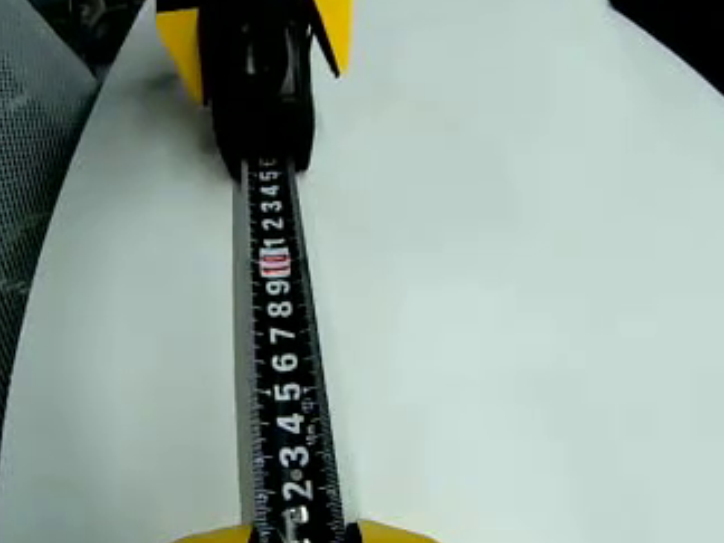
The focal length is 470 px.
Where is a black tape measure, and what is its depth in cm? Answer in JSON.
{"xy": [291, 441], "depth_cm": 12.9}
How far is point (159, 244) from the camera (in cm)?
18.5
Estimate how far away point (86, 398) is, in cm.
14.6
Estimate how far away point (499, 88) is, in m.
0.259
